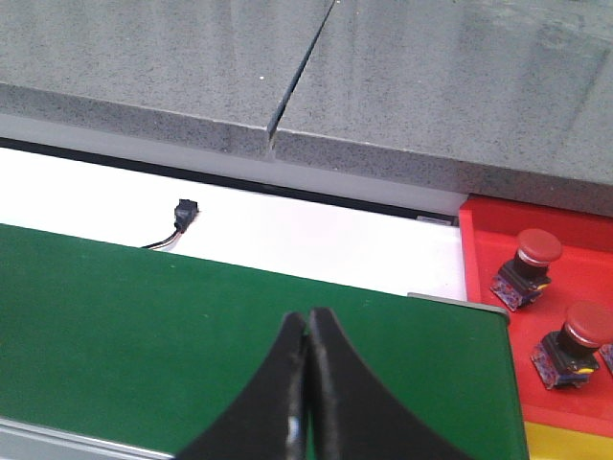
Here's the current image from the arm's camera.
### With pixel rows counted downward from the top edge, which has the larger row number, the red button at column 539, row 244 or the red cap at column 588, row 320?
the red cap

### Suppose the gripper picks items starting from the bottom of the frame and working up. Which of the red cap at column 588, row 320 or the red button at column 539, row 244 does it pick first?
the red cap

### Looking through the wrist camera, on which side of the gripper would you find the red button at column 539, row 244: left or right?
right

